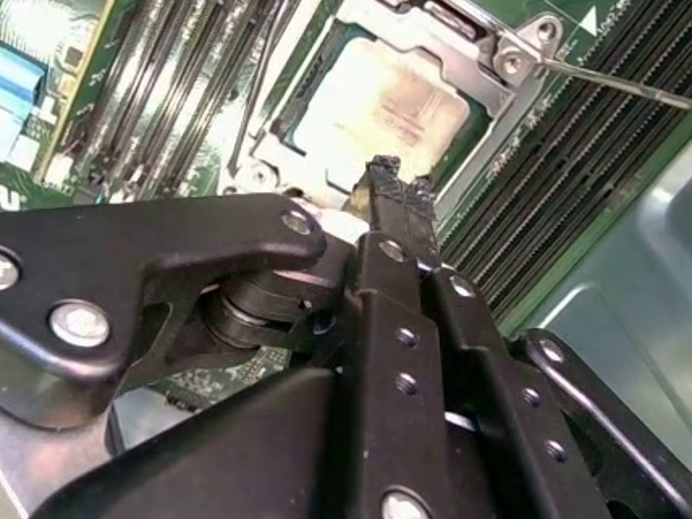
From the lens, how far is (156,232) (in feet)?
0.299

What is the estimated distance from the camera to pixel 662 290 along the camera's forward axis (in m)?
0.194

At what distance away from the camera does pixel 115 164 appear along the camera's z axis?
19.8 centimetres

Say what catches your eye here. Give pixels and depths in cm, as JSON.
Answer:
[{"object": "cpu cover", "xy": [442, 20], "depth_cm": 17.9}]

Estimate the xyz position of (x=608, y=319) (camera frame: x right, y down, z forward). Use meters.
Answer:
(0.085, 0.019, 0.208)

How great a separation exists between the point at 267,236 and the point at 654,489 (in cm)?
7.2

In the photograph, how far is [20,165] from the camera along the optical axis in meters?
0.204

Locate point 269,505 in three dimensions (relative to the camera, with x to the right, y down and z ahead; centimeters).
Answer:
(-0.8, 2.5, 6.5)

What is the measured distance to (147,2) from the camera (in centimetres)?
17.6

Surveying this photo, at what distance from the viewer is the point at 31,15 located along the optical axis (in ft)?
0.591

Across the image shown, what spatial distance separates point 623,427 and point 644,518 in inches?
0.57

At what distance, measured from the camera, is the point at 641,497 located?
0.327 ft

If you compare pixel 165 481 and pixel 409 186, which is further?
pixel 409 186

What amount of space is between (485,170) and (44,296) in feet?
0.535

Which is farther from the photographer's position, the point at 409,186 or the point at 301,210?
the point at 409,186

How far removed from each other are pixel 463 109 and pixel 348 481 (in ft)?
0.484

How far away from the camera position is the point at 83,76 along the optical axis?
15.9 centimetres

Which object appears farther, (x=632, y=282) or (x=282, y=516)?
(x=632, y=282)
